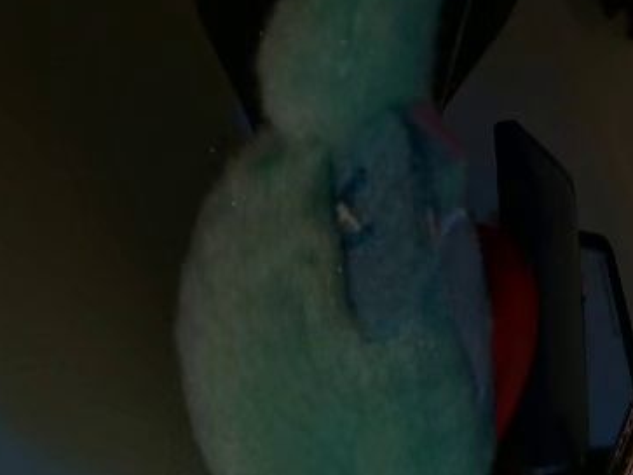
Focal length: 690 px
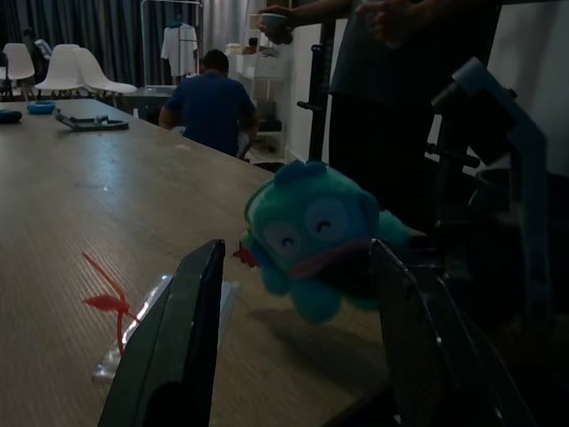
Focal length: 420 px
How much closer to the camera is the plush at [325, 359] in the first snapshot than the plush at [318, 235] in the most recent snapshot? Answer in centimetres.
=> 18.6 cm
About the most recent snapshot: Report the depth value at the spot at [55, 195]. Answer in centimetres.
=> about 51.6 cm
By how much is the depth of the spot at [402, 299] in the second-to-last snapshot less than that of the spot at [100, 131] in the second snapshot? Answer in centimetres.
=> 81.6 cm
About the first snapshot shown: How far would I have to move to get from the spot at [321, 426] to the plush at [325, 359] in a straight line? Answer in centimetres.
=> about 0.7 cm
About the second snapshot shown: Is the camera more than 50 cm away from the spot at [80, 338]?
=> no
